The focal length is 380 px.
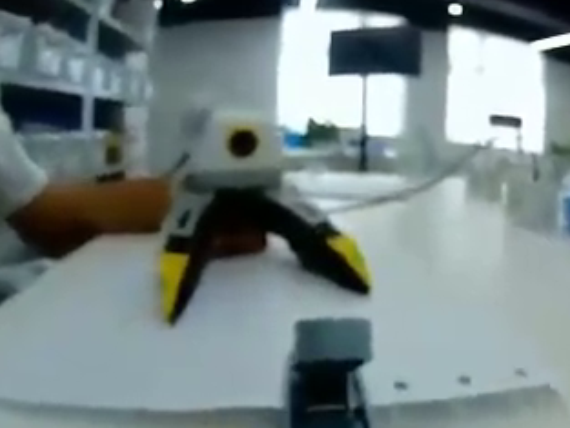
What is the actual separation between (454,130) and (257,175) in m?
4.675

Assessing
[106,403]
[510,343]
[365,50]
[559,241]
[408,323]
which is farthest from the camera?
[365,50]

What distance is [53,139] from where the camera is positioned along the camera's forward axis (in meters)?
1.804

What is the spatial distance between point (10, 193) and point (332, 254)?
0.427 meters

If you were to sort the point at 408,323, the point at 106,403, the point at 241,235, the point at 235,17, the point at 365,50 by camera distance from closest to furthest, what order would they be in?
the point at 106,403, the point at 408,323, the point at 241,235, the point at 365,50, the point at 235,17

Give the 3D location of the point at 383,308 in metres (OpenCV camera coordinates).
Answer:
(0.060, 0.057, 0.226)

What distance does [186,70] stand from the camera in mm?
4512

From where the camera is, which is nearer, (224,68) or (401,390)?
(401,390)

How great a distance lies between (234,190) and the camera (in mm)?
313

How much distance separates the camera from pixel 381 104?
4423mm

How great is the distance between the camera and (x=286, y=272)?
297 mm

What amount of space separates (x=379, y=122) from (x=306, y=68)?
1091mm

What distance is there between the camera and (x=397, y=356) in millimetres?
172

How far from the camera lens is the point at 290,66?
4445 millimetres

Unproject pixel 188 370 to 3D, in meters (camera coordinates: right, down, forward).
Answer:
(-0.046, 0.070, 0.164)

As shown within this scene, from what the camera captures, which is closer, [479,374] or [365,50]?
[479,374]

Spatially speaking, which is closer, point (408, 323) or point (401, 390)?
point (401, 390)

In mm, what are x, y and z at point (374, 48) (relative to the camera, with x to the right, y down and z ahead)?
(519, -1037, 2193)

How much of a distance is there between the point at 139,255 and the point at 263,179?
0.455ft

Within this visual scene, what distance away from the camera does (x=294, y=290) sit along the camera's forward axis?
261 millimetres

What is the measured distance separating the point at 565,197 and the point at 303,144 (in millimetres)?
2988

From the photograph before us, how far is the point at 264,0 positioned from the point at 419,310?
16.273 feet

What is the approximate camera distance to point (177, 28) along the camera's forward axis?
444.9 centimetres
